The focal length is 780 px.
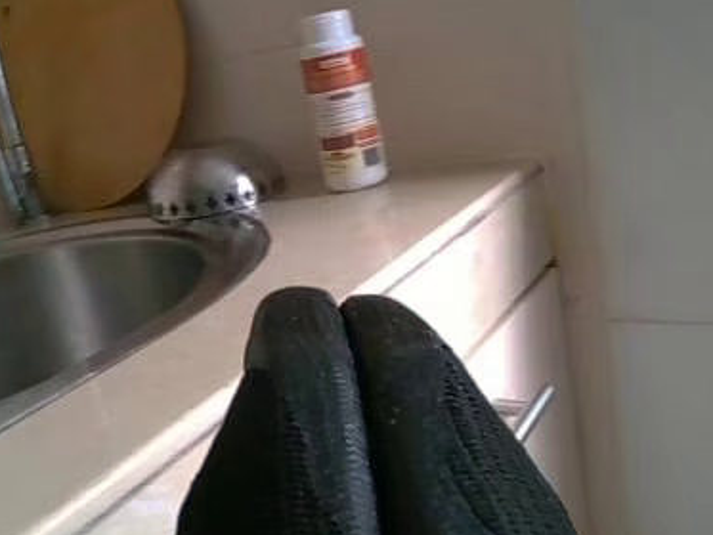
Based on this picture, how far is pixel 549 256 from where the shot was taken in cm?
58.0

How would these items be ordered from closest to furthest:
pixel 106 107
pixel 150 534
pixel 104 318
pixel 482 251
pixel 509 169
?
pixel 150 534, pixel 482 251, pixel 509 169, pixel 104 318, pixel 106 107

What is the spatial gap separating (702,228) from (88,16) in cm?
57.8

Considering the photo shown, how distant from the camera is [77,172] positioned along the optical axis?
765 mm

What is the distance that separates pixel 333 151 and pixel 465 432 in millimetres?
528

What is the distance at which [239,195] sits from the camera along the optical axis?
621mm

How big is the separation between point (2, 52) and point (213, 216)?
363mm

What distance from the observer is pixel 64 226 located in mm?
708

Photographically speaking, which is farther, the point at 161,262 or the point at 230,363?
the point at 161,262

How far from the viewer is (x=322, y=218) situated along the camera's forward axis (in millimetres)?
532

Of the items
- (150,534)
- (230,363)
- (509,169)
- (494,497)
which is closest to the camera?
(494,497)

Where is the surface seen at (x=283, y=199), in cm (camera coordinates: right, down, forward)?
(-6.0, -5.5, 62.1)

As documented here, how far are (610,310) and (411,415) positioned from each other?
0.55m

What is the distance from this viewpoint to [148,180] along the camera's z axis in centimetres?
72.9

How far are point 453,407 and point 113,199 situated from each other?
28.65 inches

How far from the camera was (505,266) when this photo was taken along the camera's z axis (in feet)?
1.65

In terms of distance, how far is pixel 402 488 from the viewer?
6.3cm

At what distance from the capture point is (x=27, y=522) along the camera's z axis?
8.74 inches

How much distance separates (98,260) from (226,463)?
2.015ft

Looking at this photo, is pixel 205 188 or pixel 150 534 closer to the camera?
pixel 150 534

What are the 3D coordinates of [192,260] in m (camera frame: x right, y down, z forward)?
(-0.124, -0.005, 0.574)

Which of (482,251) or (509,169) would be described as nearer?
(482,251)

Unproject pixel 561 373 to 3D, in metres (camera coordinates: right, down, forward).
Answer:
(0.151, 0.078, 0.596)
